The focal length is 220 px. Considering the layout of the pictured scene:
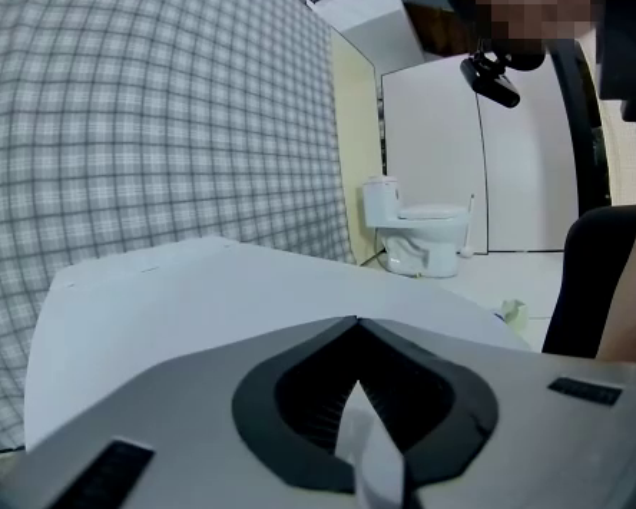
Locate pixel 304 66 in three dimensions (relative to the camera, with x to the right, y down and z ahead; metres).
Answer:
(-0.118, -0.964, 0.880)

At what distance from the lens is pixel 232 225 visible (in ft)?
2.424

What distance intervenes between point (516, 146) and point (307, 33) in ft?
5.539

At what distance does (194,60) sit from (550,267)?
201.5 cm

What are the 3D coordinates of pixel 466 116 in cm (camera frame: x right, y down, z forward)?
(118.0, -109.0, 124.5)

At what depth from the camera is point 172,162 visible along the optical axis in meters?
0.545

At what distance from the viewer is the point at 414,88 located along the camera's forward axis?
144.6 cm

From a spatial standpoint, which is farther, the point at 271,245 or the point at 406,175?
the point at 406,175

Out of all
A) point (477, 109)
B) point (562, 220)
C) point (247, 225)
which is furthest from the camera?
point (477, 109)

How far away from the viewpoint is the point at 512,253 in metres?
1.272

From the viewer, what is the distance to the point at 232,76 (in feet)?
2.023

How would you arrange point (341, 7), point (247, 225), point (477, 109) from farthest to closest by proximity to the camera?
point (341, 7) > point (477, 109) > point (247, 225)

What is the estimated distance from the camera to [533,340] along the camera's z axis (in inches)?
20.45

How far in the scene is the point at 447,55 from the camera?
6.306ft

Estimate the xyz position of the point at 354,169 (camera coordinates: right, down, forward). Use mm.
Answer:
(238, -573, 1376)

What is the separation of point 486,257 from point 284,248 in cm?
142.3

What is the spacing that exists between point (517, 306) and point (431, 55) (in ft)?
11.722

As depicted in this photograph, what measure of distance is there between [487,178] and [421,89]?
1.009m

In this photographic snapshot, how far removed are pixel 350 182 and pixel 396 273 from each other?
693mm

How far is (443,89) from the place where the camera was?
50.83 inches

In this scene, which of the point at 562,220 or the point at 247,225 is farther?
the point at 562,220

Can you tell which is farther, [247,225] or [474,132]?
[474,132]

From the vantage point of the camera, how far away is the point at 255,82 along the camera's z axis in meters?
0.697
